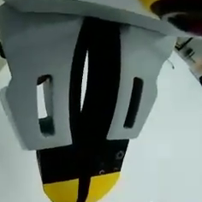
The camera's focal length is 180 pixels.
point (135, 27) camera range: 7.6 cm
point (49, 46) camera range: 6.7 cm
point (117, 125) camera range: 9.9 cm
point (4, 190) camera range: 14.8 cm
